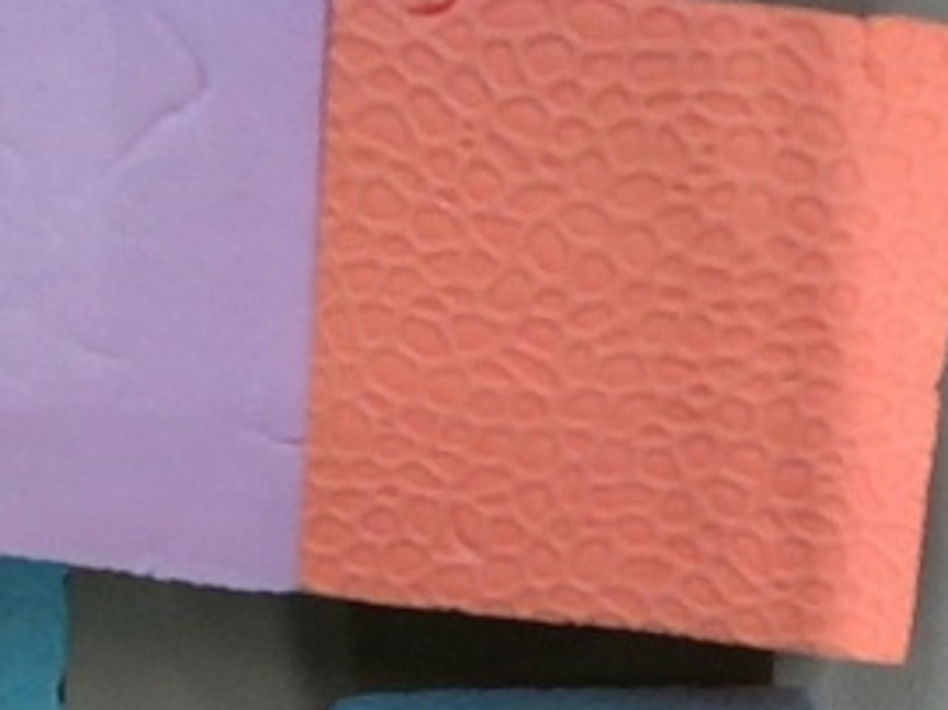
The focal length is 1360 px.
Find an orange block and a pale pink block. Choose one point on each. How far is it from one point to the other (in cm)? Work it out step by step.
Orange block: pixel (638, 243), depth ≈ 12.2 cm
Pale pink block: pixel (33, 124), depth ≈ 12.7 cm
Gap in the image plane ≈ 5.9 cm
Depth gap = 12.7 − 12.2 = 0.5 cm
Total distance = √(gap in the image plane² + depth gap²) = √(5.9² + 0.5²) = 5.9 cm
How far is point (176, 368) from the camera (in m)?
0.13
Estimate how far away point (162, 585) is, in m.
0.20
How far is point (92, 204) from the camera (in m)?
0.13
